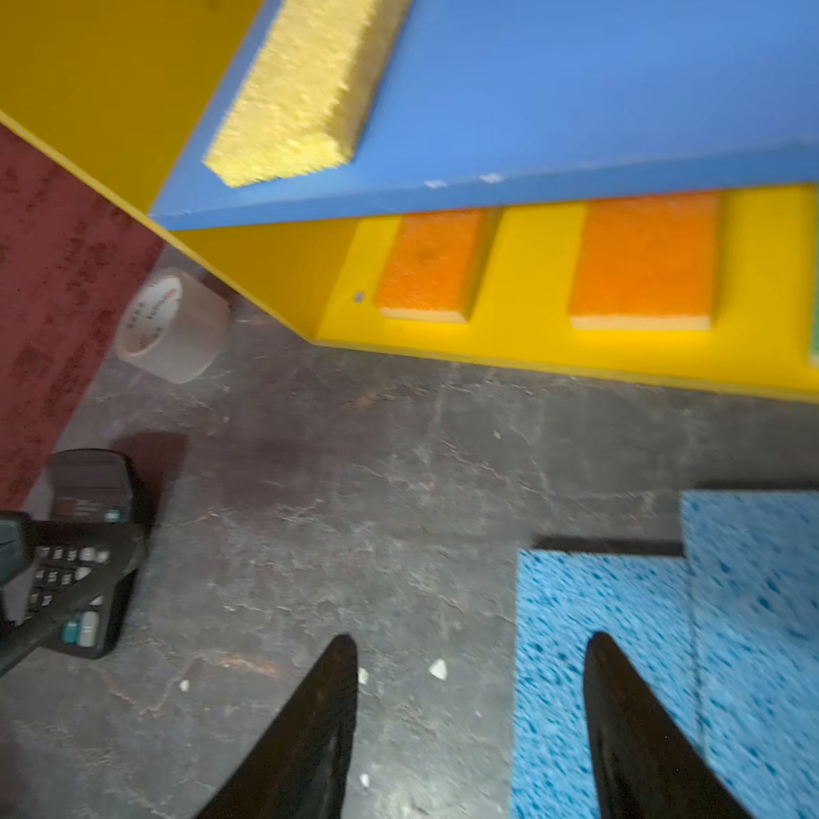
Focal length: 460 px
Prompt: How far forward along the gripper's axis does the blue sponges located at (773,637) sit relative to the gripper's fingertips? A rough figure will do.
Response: 6 cm

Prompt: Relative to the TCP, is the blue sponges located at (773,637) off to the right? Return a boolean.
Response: True

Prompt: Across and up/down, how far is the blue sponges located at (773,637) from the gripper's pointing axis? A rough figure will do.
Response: Right: 12 cm, down: 7 cm

